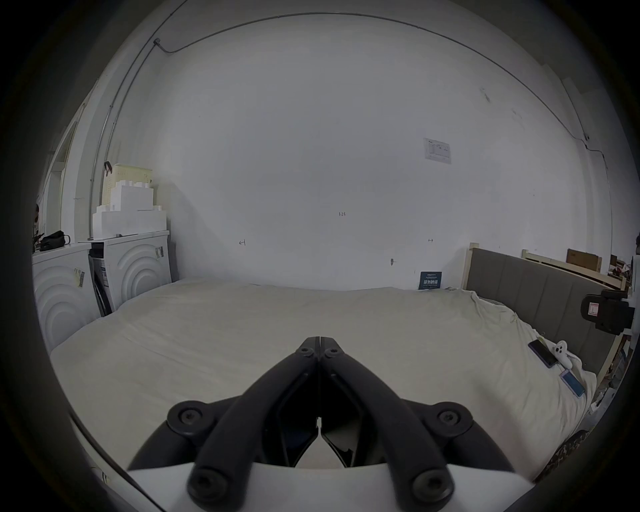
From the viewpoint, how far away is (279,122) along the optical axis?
1039 millimetres

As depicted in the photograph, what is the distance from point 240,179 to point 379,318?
1.164 metres

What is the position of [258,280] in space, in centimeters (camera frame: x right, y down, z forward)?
(-41.7, 16.1, 122.3)

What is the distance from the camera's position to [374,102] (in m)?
0.980

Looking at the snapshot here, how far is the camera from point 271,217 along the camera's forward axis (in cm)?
115.4

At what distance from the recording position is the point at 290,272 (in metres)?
1.203

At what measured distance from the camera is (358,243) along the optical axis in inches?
45.46

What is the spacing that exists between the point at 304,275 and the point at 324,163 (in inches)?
28.39

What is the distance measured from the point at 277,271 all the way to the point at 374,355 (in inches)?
33.26

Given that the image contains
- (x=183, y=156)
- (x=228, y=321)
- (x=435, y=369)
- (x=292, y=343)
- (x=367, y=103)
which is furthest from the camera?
(x=183, y=156)

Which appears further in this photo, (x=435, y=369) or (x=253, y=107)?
(x=253, y=107)

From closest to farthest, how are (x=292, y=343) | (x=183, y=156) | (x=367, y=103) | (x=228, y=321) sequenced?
(x=292, y=343)
(x=228, y=321)
(x=367, y=103)
(x=183, y=156)

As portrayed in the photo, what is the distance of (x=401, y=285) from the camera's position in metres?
1.185

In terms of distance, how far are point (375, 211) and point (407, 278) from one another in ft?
1.606

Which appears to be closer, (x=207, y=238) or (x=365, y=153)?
(x=365, y=153)

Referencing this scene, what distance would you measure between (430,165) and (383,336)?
44.16 inches

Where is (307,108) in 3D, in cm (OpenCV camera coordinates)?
(-9.1, -99.3, 101.4)

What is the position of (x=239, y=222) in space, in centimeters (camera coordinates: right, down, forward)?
(-54.2, -22.5, 116.9)

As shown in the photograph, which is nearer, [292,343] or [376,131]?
[292,343]

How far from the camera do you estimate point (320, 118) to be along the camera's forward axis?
40.36 inches

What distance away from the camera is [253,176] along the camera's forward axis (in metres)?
1.113

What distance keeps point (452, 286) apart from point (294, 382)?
4.879 feet

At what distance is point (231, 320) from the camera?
68.0cm
